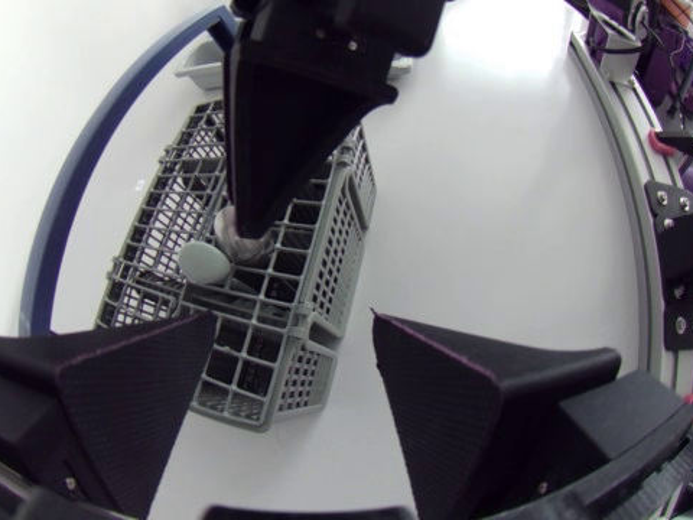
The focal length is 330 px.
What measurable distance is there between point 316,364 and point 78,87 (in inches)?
28.12

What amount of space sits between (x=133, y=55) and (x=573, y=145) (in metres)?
0.890

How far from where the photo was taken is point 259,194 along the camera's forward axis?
0.113 m

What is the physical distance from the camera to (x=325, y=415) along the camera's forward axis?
0.245 metres

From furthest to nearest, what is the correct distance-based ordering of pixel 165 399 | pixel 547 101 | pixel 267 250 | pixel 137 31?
pixel 137 31 → pixel 547 101 → pixel 267 250 → pixel 165 399

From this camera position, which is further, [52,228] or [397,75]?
[397,75]

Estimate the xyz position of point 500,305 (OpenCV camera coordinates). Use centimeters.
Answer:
(12.8, 3.9, 25.0)

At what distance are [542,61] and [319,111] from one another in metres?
0.440

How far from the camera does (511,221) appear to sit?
0.274 m

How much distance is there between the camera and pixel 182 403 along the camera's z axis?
0.253 feet

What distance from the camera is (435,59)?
1.215 feet

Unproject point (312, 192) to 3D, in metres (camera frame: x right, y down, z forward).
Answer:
(-0.019, -0.038, 0.183)

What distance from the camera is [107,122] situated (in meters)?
0.096

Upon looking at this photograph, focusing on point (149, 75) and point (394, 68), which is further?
point (394, 68)

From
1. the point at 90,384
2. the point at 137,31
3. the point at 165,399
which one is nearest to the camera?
the point at 90,384

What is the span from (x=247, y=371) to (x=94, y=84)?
723 mm

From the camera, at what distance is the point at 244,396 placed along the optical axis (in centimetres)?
14.8

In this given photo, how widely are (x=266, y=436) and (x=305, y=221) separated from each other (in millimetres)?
189

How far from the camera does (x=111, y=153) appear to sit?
0.447m

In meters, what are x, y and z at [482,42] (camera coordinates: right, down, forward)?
(0.211, -0.307, 0.371)

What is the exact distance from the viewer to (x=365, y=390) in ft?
0.809

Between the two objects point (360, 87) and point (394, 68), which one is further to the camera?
point (394, 68)

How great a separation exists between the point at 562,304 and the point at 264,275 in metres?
0.243
